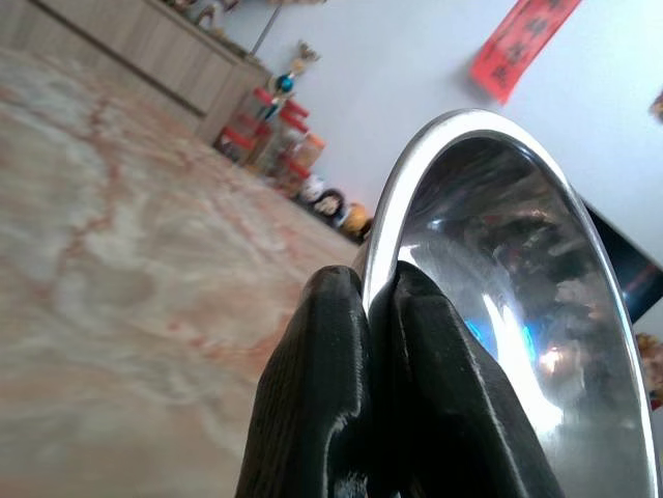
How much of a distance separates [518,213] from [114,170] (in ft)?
1.572

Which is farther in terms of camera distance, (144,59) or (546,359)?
(144,59)

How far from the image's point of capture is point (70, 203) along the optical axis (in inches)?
15.38

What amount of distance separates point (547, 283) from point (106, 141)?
1.865 ft

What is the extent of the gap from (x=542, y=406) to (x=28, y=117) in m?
0.577

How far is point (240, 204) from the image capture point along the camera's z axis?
0.680m

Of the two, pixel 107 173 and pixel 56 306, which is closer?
pixel 56 306

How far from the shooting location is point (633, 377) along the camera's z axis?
0.582 feet

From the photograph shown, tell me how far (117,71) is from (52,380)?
106.3 cm

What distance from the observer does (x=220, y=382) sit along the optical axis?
319 mm

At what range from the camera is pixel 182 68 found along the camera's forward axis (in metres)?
1.062

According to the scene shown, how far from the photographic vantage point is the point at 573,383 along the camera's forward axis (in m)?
0.183

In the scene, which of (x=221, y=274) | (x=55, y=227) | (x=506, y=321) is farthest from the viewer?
(x=221, y=274)

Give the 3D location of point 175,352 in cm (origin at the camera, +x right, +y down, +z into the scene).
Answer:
(-12.1, 7.7, 31.6)

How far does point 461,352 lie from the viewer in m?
0.065

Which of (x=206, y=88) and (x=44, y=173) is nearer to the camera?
(x=44, y=173)

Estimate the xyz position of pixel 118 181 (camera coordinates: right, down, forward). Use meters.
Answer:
(-0.255, -0.081, 0.488)

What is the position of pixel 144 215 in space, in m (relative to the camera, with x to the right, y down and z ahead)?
(-0.211, -0.038, 0.459)

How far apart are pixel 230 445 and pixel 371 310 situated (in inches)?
9.41

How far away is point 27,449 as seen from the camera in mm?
198

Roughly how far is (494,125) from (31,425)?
24.9cm

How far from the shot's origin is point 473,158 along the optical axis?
0.461 feet

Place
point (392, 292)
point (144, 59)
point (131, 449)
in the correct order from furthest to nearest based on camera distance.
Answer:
point (144, 59), point (131, 449), point (392, 292)
